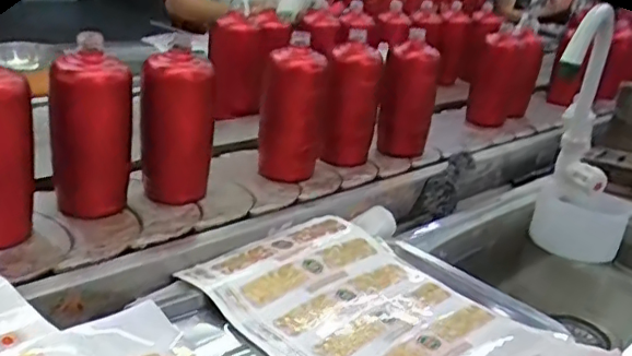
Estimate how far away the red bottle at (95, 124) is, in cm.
68.5
